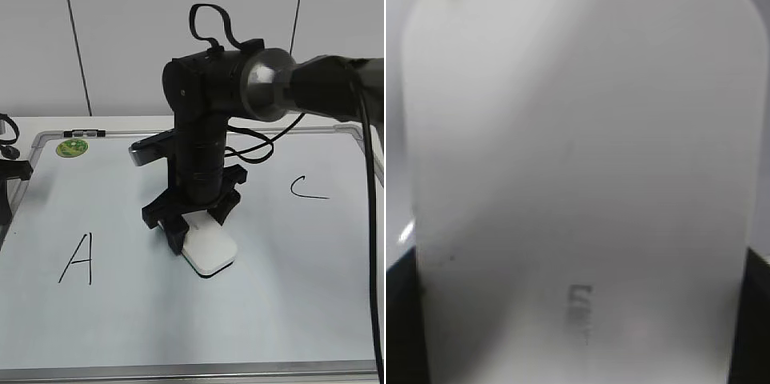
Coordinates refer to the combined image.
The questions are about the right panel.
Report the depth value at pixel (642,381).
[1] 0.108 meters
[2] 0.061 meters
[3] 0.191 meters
[1] 0.108 meters
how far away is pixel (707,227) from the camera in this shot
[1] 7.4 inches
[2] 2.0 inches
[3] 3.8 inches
[3] 3.8 inches
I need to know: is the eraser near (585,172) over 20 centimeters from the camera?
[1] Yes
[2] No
[2] No
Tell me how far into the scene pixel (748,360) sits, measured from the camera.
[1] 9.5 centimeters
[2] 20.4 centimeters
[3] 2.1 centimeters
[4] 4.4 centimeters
[1] 9.5 centimeters
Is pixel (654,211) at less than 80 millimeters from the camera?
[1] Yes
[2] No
[2] No
